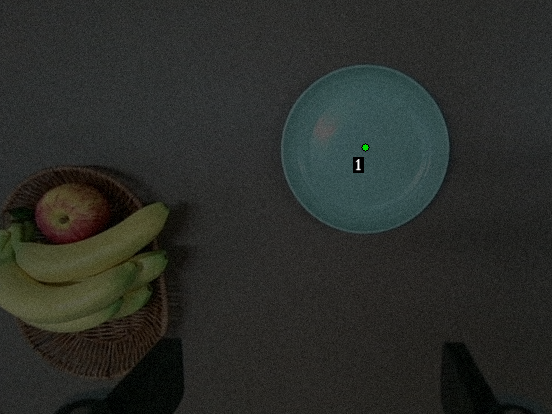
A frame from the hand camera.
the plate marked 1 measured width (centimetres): 20
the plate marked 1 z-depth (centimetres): 54
